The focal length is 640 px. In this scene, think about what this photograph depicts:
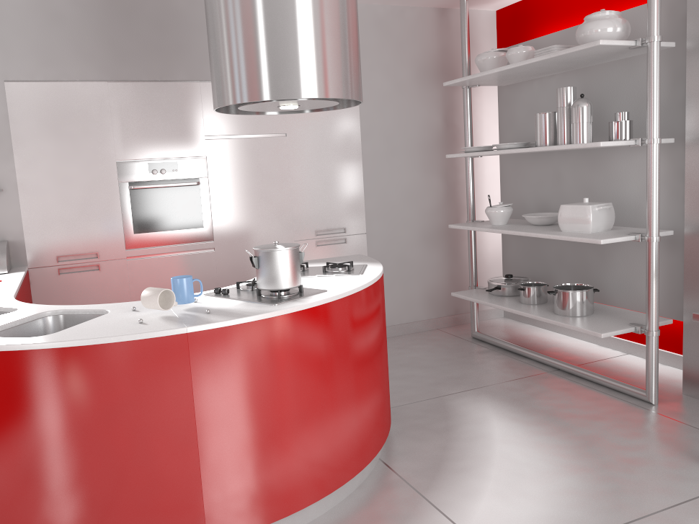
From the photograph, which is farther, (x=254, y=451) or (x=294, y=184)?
(x=294, y=184)

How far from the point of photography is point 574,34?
4.14 m

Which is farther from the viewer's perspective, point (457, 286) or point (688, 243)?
point (457, 286)

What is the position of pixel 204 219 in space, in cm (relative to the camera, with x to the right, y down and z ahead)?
(-102, -30, 450)

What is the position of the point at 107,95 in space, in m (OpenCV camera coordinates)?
(-1.58, -1.09, 4.16)

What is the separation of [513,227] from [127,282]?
2.62m

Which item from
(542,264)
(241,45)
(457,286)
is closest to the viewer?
(241,45)

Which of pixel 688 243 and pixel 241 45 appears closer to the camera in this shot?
pixel 241 45

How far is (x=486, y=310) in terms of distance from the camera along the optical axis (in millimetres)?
5554

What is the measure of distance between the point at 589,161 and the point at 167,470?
10.6 ft

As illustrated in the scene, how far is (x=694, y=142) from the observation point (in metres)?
3.37

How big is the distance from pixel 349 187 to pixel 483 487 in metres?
2.75

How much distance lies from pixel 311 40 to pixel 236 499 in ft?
5.66

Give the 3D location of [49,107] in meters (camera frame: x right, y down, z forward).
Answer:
(-1.90, -0.98, 4.03)

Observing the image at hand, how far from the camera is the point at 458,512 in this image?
2.54 metres

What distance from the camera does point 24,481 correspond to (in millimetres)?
2105

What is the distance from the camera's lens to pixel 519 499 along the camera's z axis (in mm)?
2612

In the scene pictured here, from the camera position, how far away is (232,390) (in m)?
2.23

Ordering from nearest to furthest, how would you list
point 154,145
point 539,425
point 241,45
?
point 241,45, point 539,425, point 154,145

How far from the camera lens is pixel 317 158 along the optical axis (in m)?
4.79

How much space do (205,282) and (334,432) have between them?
2.29 m

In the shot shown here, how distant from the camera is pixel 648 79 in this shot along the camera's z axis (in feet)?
10.7

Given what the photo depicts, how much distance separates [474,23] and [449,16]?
247 mm
